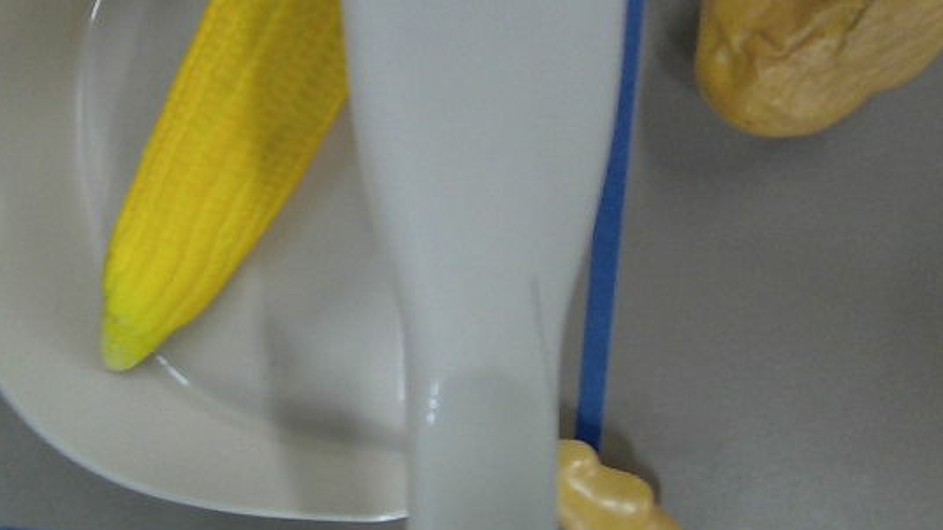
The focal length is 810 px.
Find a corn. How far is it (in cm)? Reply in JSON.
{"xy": [257, 92], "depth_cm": 25.1}
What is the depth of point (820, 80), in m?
0.233
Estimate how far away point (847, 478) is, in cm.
31.4
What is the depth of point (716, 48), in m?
0.241
